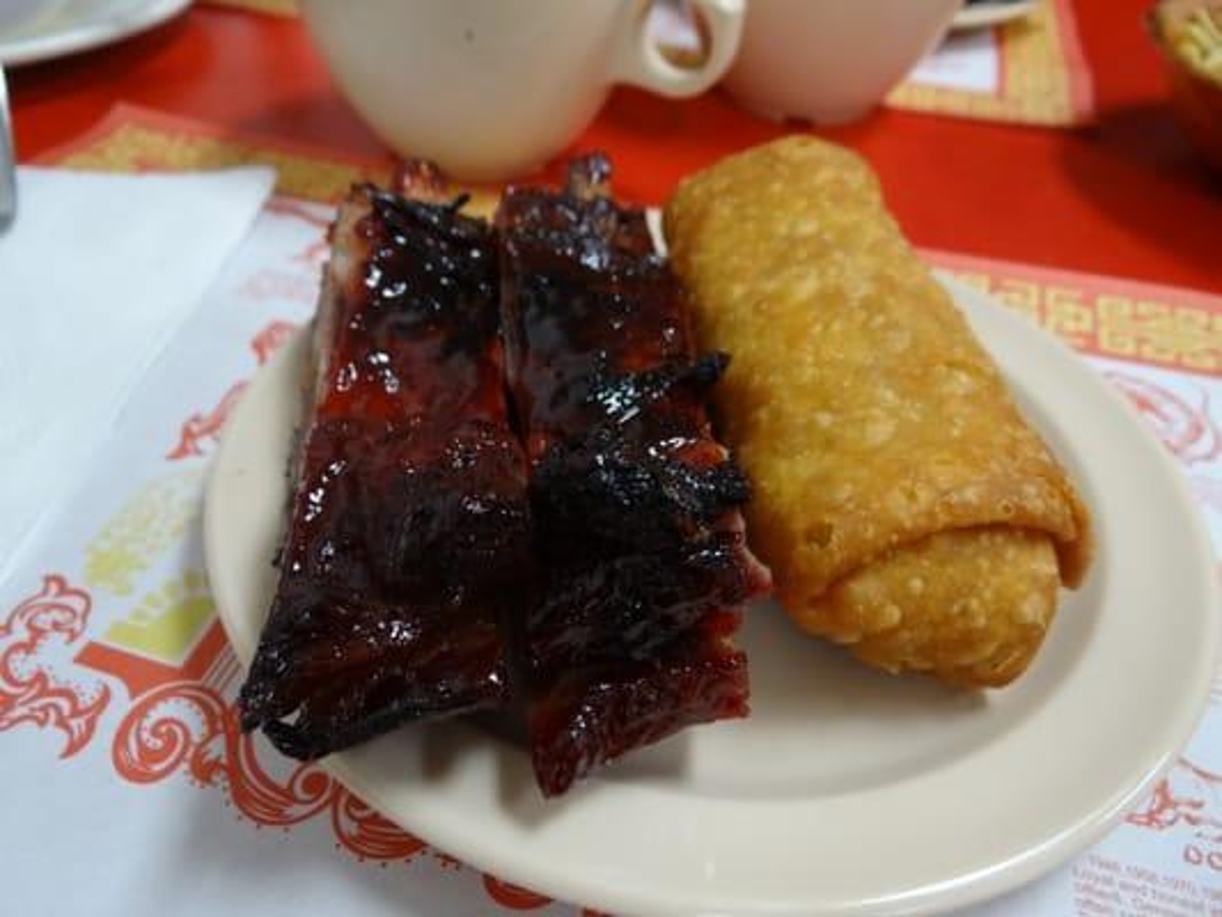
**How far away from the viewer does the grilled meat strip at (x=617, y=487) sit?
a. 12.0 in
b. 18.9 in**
a

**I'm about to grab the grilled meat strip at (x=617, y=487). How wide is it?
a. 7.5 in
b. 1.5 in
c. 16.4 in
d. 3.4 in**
b

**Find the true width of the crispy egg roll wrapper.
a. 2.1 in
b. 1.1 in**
a

